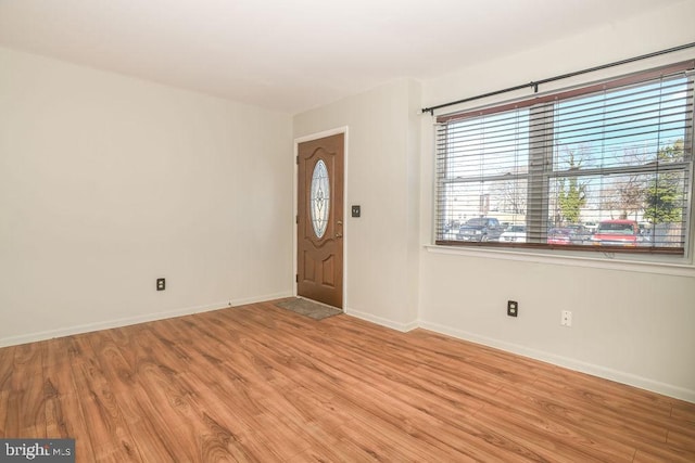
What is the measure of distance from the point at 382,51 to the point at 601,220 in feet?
6.68

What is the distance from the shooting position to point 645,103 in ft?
7.63

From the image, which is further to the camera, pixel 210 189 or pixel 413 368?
pixel 210 189

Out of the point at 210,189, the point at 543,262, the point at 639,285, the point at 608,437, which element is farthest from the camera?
the point at 210,189

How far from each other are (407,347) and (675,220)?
2.03 m

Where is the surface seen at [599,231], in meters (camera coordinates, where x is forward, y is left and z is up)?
(2.51, -1.76, 0.00)

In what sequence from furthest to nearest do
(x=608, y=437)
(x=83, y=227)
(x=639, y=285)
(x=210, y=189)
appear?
(x=210, y=189) > (x=83, y=227) > (x=639, y=285) > (x=608, y=437)

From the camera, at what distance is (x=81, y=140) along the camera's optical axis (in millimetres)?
3250

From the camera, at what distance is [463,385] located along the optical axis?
240cm

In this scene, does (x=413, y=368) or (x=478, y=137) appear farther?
(x=478, y=137)

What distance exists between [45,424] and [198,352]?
108 centimetres

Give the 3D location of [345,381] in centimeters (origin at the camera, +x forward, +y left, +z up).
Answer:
(245, 1, -102)

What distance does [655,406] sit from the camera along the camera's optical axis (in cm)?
215

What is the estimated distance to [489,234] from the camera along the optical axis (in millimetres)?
3119

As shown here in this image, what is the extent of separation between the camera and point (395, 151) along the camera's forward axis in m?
3.48

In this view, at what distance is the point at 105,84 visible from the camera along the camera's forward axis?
3.36 m

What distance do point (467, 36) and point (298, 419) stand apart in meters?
2.77

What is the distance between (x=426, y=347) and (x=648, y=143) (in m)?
2.14

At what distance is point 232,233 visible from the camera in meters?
4.26

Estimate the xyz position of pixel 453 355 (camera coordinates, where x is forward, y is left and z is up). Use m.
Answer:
(2.90, -0.85, -1.00)

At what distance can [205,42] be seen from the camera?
2.73m

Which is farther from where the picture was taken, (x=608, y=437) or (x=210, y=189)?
(x=210, y=189)

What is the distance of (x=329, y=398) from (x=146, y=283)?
246 cm
